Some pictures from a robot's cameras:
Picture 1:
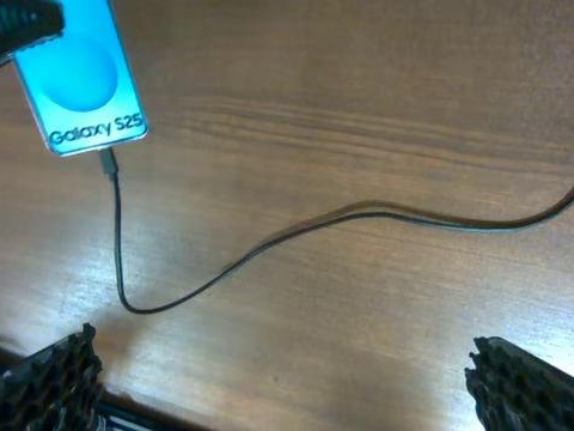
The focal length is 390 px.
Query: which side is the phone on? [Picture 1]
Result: left
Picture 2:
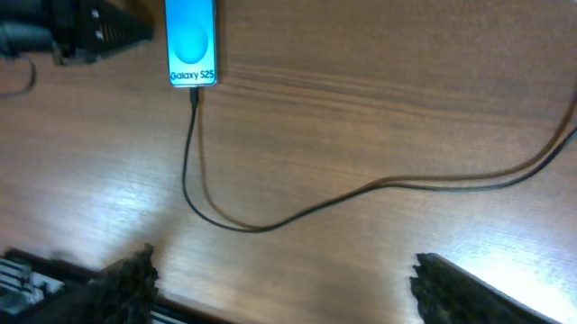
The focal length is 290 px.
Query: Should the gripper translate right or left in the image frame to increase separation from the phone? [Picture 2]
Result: right
